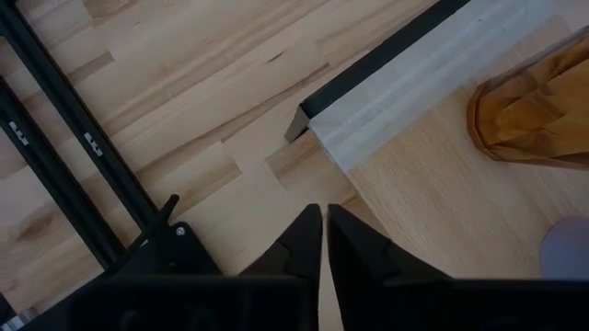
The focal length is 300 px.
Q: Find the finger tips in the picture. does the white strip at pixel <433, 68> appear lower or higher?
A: higher
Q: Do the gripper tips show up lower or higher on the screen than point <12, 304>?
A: higher
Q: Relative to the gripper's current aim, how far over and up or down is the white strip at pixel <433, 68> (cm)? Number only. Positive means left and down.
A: [-8.6, -5.0]
